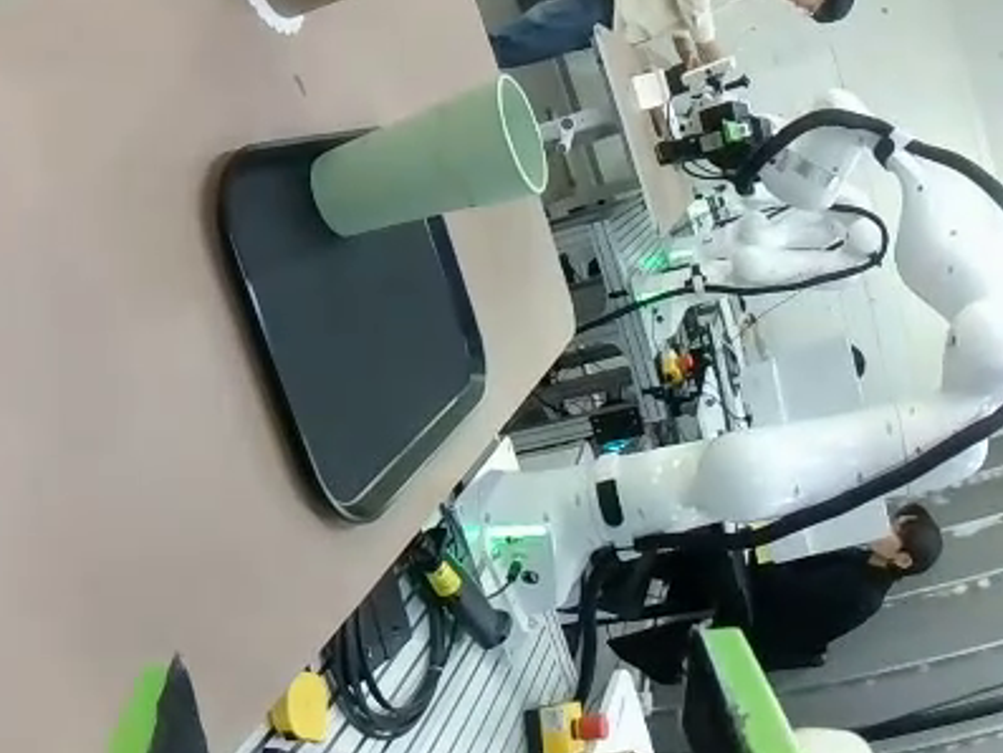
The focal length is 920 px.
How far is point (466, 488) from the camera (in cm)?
112.0
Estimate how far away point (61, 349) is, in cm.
40.8
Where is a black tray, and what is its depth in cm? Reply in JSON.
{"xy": [365, 327], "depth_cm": 68.9}
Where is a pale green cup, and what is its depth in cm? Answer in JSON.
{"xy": [471, 150], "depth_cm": 59.7}
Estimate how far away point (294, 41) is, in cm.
69.1
